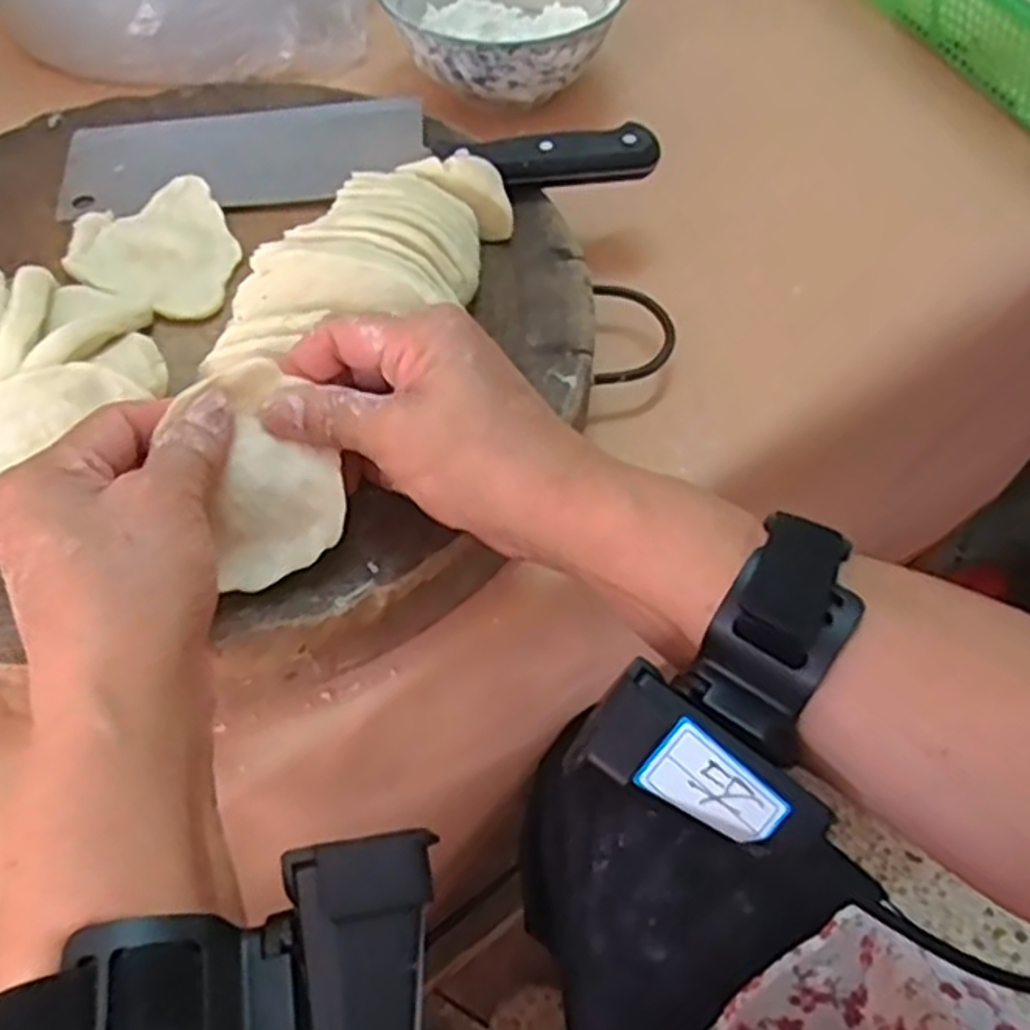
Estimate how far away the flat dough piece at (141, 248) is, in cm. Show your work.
Edges: (61, 259), (242, 259)
Real size parallel to the image plane ≈ 8.2 cm
Size in pixels = 242 - 61 = 181 px
Focal length ≈ 910 px
Distance from the camera = focal length × real size / size in pixels = 910 × 8.2 / 181 = 41.2 cm
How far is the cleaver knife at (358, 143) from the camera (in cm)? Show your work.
Edges: (64, 170), (648, 132)
Real size parallel to the image plane ≈ 29.4 cm
Size in pixels = √((648 - 64)² + (170 - 132)²) = 585 px
Distance from the camera = focal length × real size / size in pixels = 910 × 29.4 / 585 = 45.7 cm
